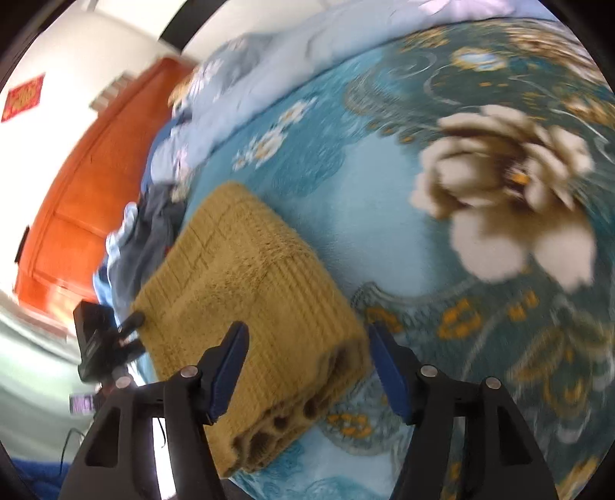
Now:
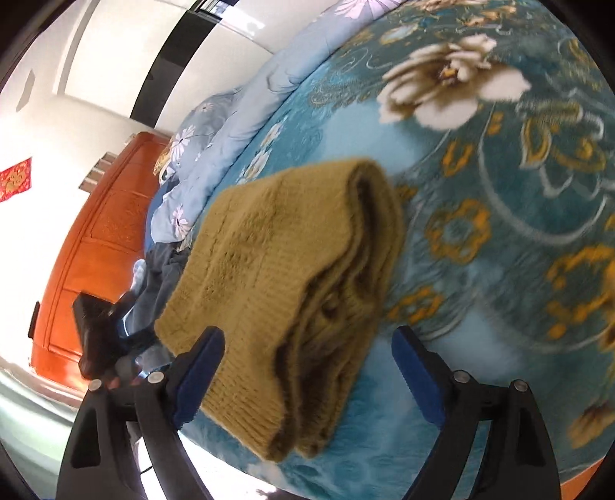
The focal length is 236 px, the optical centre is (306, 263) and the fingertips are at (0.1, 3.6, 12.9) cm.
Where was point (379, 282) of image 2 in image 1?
[330, 398]
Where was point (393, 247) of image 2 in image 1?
[353, 376]
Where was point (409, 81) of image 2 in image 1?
[468, 155]
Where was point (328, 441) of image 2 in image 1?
[264, 467]
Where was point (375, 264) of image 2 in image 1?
[331, 388]
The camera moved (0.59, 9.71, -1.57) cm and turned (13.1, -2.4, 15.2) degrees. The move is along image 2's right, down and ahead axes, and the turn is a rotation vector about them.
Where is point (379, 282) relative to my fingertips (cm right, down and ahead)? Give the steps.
Same point in image 1: (330, 398)
Lens distortion: too large to triangulate
Depth: about 12.9 cm
Right of the camera: about 4.2 cm
Down from the camera: about 1.1 cm
Offset = (right, down, depth) - fingertips = (4.2, 1.1, 12.9) - (0.1, 3.6, 12.9) = (4.1, -2.5, 0.0) cm
Between the fingers? no
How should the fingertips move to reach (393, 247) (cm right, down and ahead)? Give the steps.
Same point in image 1: (353, 376)
Lens distortion: small
Corrected for the turn = (353, 376) rotated by (-13.1, 2.4, -15.2) degrees = (412, 432)
Shift in y = 432 - 247 = 185 px
Pixels from centre = 432 - 263 = 169 px
Depth = (focal length * move down - pixels from centre * move ahead) / shift = (236 * 9.71 - 169 * (-1.57)) / 185 = (2291.56 - (-265.33)) / 185 = 2556.89 / 185 = 13.8 cm
Right of the camera: about 5.3 cm
Down from the camera: about -1.0 cm
Offset = (right, down, depth) - fingertips = (5.3, -1.0, 13.8) - (0.1, 3.6, 12.9) = (5.2, -4.6, 0.9) cm
Between the fingers? no
